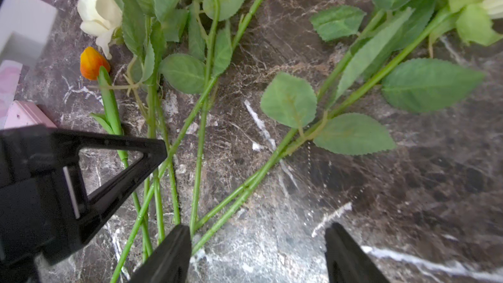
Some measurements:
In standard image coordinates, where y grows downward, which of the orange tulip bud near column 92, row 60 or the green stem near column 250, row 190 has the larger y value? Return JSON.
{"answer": "the green stem"}

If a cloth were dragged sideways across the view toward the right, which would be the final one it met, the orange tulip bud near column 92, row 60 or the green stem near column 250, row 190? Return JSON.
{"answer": "the green stem"}

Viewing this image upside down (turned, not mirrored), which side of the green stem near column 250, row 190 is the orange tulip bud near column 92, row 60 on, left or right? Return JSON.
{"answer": "right"}

